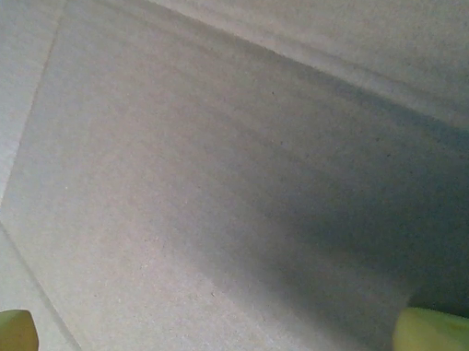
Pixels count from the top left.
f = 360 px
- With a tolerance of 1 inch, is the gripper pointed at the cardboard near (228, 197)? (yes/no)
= yes
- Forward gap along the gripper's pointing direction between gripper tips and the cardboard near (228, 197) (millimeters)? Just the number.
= 54
